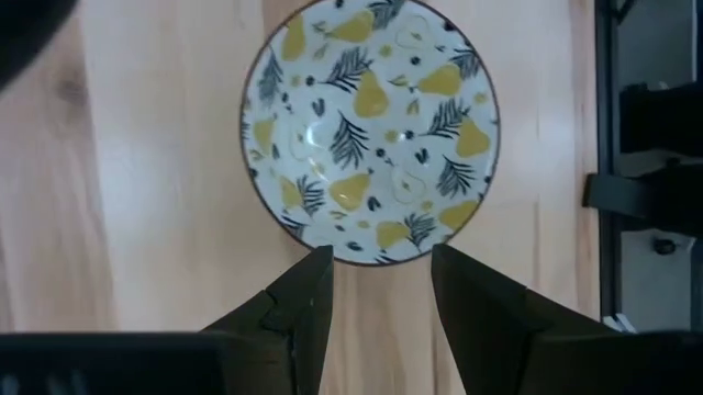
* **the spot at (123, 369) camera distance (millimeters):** 36
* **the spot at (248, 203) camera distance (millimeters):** 194
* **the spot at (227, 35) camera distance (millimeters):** 187
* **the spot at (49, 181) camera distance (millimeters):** 169
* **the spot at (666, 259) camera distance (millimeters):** 277
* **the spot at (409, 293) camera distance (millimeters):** 222
